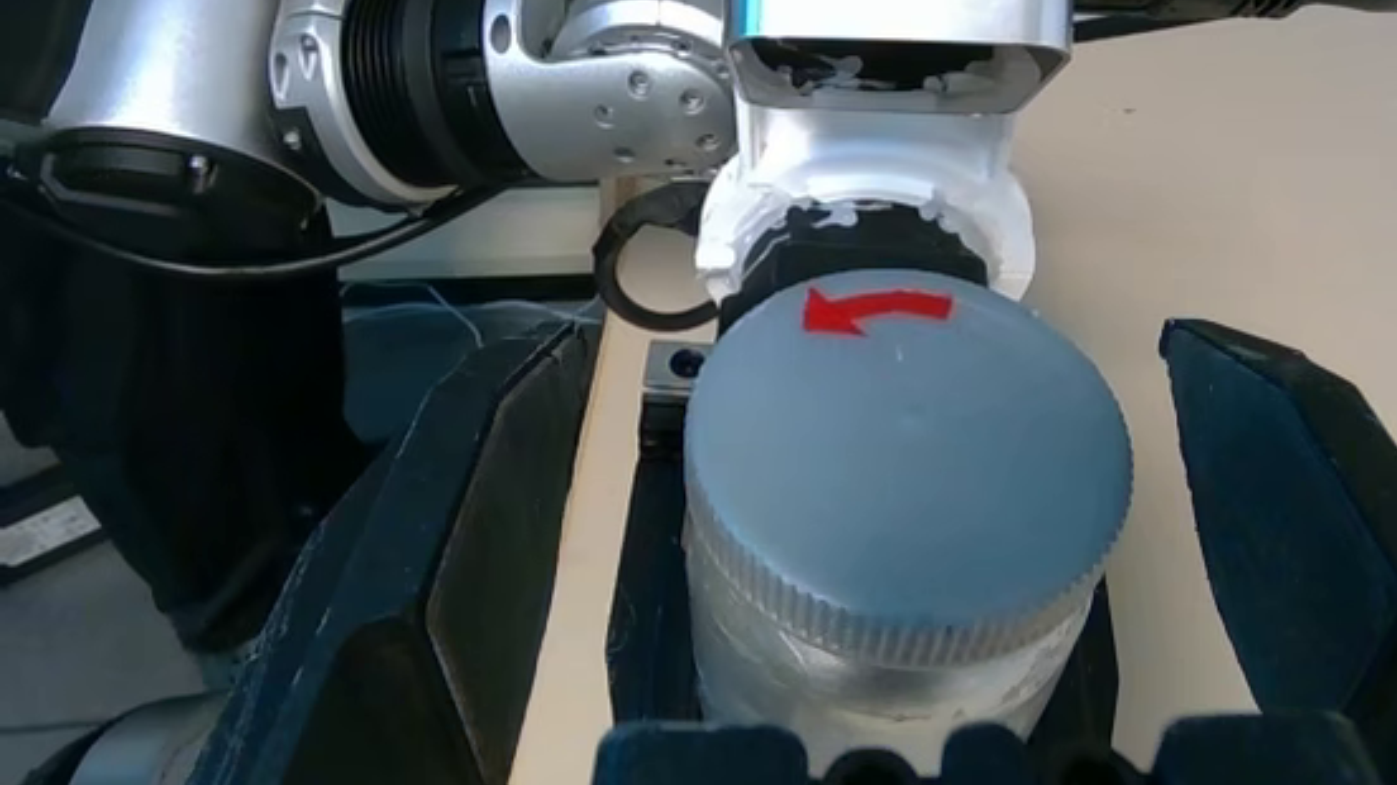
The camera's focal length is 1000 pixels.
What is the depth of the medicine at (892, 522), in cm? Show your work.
Physical size ~ 4.6 cm
Opposite edges: (689, 522), (1122, 522)
Apparent size = 1122 - 689 = 433 px
Distance = focal length * physical size / apparent size = 1000 * 4.6 / 433 = 10.6 cm
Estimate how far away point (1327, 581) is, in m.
0.086
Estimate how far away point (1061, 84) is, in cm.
49.4
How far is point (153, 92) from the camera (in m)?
0.242
